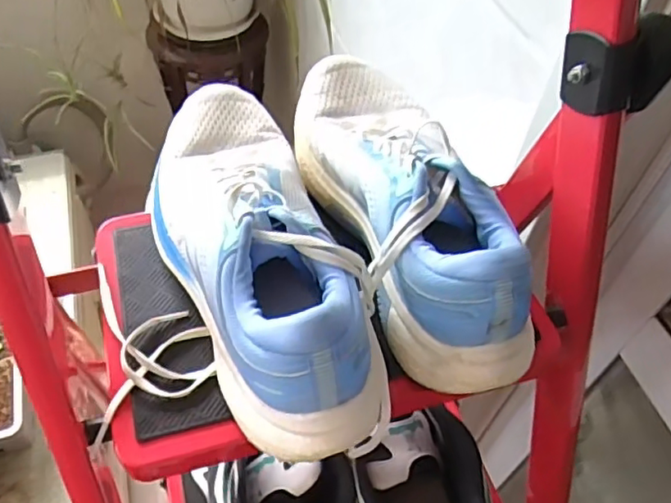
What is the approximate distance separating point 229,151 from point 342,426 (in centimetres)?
20.7

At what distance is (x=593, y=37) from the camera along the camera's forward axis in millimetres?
335

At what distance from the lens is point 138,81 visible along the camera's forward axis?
54.21 inches

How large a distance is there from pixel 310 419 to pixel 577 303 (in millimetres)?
216

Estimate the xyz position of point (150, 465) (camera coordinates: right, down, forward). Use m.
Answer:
(-0.109, 0.125, 0.342)

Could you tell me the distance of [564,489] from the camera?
51.4 cm

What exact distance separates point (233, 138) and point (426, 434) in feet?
0.99

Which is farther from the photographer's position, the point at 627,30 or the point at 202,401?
the point at 202,401

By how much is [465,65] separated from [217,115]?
0.33 metres

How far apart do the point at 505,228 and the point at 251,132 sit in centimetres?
19.6

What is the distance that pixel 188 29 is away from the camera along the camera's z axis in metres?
1.16

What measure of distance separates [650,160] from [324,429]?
403 millimetres

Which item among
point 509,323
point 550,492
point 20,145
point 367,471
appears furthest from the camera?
point 20,145

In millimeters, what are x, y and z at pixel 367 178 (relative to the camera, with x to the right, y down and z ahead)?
(21, -48, 391)

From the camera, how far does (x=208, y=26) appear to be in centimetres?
117.7

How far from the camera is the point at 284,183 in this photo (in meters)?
0.39

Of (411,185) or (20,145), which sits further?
(20,145)

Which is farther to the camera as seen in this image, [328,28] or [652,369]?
[328,28]

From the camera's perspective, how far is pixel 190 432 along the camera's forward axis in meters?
0.35

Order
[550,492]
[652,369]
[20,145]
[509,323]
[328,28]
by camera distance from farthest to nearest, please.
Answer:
[20,145], [328,28], [652,369], [550,492], [509,323]

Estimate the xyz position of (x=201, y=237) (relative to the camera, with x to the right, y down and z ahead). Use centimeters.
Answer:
(-8.4, -0.9, 36.6)

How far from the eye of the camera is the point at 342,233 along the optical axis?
0.46 meters

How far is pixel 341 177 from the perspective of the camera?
0.42 metres
